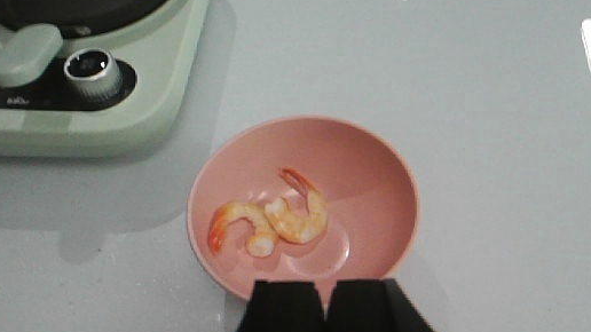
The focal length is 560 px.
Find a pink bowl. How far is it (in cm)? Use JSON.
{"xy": [365, 181], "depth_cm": 37.0}
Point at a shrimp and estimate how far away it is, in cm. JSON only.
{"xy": [297, 229], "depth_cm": 36.5}
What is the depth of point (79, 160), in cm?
42.4
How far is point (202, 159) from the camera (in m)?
0.423
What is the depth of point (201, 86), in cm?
46.7
